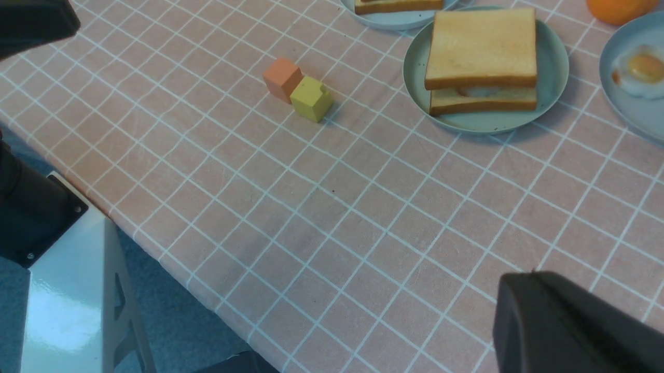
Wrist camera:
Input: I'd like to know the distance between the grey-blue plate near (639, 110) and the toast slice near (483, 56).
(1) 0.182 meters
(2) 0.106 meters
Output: 1
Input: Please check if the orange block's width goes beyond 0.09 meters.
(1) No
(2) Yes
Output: 1
